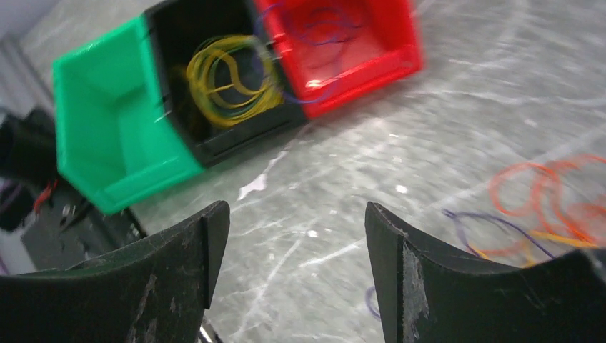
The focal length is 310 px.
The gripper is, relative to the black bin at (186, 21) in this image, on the right.
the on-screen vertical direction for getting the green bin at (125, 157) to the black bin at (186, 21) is up
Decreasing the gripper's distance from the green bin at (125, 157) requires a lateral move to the left.
